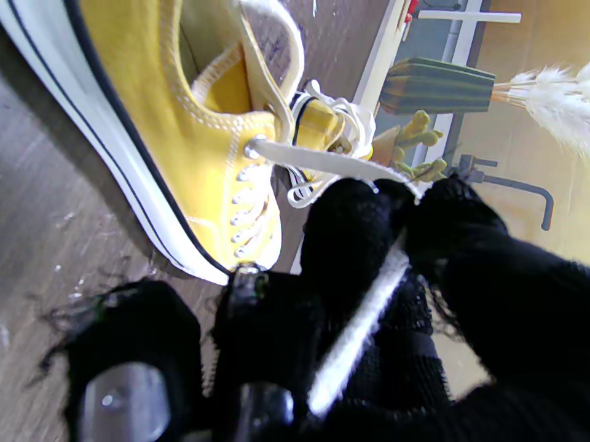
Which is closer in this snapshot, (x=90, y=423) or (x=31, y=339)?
(x=90, y=423)

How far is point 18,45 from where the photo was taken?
98mm

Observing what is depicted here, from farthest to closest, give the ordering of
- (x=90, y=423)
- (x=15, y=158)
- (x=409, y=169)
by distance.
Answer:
(x=409, y=169)
(x=15, y=158)
(x=90, y=423)

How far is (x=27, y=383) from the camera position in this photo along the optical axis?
136 millimetres

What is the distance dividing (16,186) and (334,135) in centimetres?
25.3

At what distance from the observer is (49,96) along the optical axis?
0.375 ft

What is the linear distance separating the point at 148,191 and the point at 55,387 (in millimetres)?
103

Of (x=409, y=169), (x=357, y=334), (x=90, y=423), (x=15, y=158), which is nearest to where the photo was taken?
(x=90, y=423)

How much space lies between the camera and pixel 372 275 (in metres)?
0.08

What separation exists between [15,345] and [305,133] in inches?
9.62

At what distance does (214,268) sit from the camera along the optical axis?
8.07 inches

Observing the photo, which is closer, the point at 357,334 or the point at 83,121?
the point at 357,334

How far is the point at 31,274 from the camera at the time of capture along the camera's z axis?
0.13 meters

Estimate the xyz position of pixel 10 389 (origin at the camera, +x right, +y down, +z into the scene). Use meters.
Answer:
(-0.113, 0.067, 0.128)

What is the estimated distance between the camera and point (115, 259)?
0.17 metres

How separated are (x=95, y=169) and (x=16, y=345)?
76 mm

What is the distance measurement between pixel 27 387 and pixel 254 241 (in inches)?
5.02

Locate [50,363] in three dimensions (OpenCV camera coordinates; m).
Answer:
(-0.109, 0.064, 0.146)

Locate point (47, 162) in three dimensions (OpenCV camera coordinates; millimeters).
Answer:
(-90, -21, 120)

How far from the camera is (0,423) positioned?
128 millimetres

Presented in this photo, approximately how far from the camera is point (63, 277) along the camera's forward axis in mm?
141

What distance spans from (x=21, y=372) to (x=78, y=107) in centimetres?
10.8

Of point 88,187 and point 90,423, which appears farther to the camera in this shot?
point 88,187
